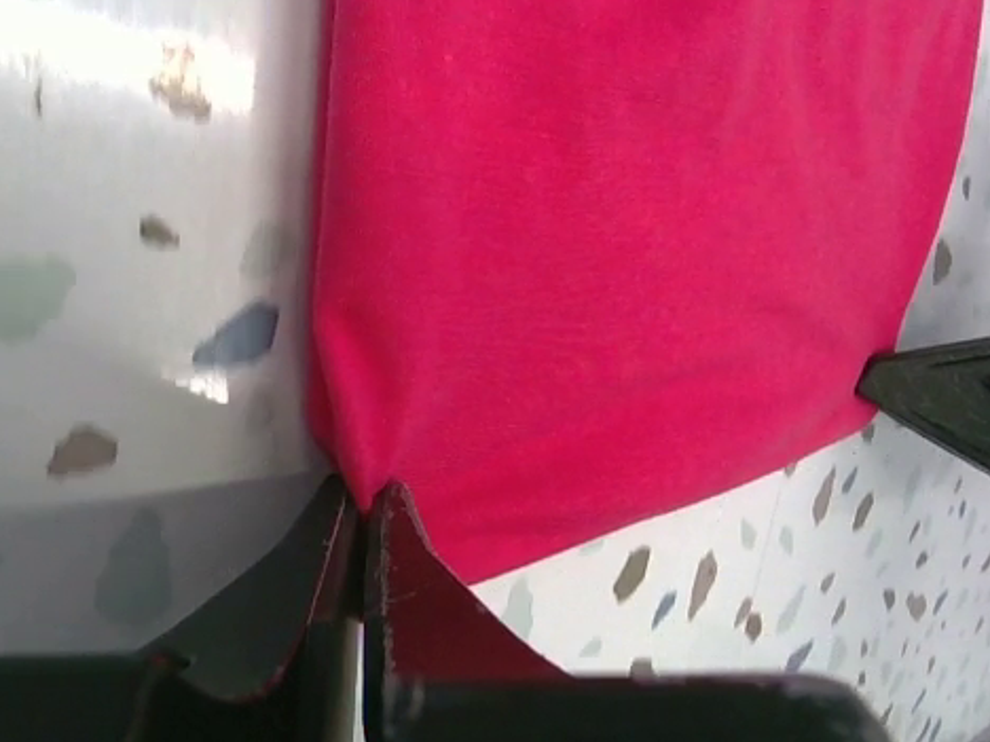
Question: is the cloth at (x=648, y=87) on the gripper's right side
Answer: yes

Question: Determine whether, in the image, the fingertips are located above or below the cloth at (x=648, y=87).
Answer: below

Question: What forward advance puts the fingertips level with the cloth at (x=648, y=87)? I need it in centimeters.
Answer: 7.0cm

